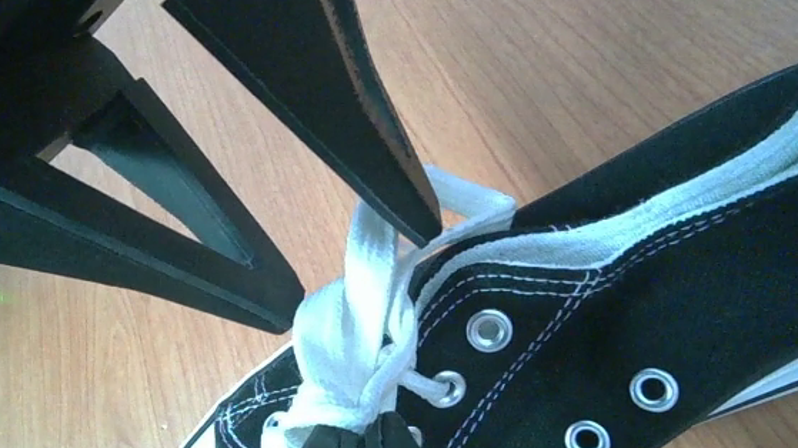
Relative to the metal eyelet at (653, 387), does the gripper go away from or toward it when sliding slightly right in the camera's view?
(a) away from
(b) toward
(b) toward
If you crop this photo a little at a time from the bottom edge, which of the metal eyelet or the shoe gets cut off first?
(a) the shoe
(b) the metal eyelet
(b) the metal eyelet
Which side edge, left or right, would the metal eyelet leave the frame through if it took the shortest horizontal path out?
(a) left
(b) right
(b) right
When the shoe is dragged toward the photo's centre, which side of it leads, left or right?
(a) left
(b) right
(a) left
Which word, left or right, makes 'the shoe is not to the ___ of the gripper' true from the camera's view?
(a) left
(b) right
(a) left
